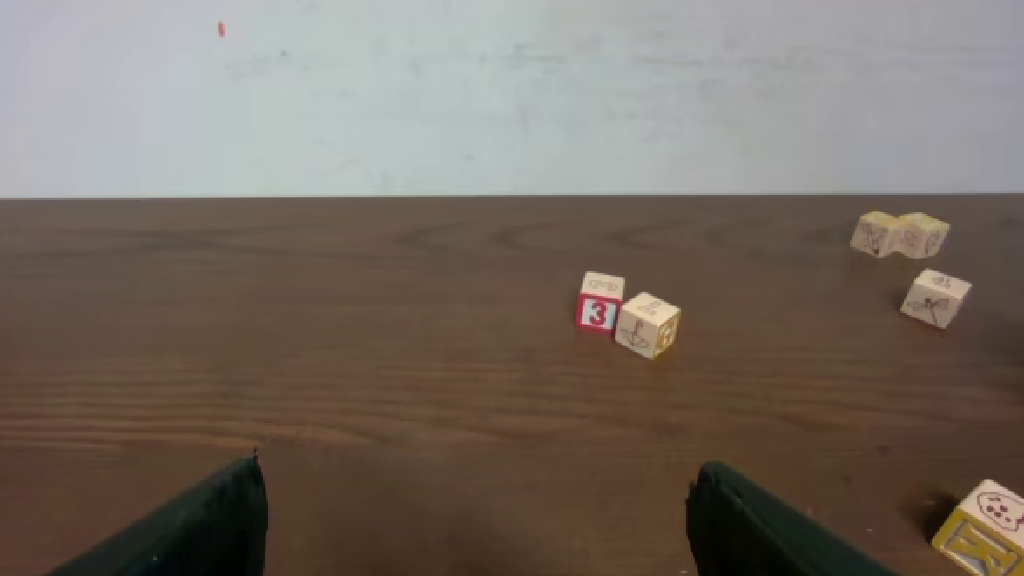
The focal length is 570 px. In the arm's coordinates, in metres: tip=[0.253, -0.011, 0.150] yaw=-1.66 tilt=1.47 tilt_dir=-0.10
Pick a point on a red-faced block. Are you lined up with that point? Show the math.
Red-faced block: pixel (601, 289)
Spot straight below the gripper: below the image
Gap right in the image ≈ 0.092 m
Gap up in the image ≈ 0.276 m
Image right, in the arm's axes = (cos(yaw), sin(yaw)) = (cos(-1.66), sin(-1.66)) = (-0.089, -0.996)
Image up, in the arm's axes = (-sin(yaw), cos(yaw)) = (0.996, -0.089)
Move = gap right · image right + gap up · image up = 0.092 · (-0.089, -0.996) + 0.276 · (0.996, -0.089) = (0.267, -0.116) m
Target = tip + move = (0.253, -0.011) + (0.267, -0.116) = (0.520, -0.127) m
Distance to move = √(0.267² + (-0.116)²) = 0.291 m
Lined up (within 0.02 m)? 0.291 ≥ 0.02, so no
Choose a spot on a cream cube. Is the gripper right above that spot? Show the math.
Cream cube: pixel (652, 315)
Spot straight below the gripper: below the image
Gap right in the image ≈ 0.119 m
Gap up in the image ≈ 0.245 m
Image right, in the arm's axes = (cos(yaw), sin(yaw)) = (cos(-1.66), sin(-1.66)) = (-0.089, -0.996)
Image up, in the arm's axes = (-sin(yaw), cos(yaw)) = (0.996, -0.089)
Move = gap right · image right + gap up · image up = 0.119 · (-0.089, -0.996) + 0.245 · (0.996, -0.089) = (0.233, -0.140) m
Target = tip + move = (0.253, -0.011) + (0.233, -0.140) = (0.486, -0.151) m
Distance to move = √(0.233² + (-0.140)²) = 0.272 m
Lined up (within 0.02 m)? 0.272 ≥ 0.02, so no
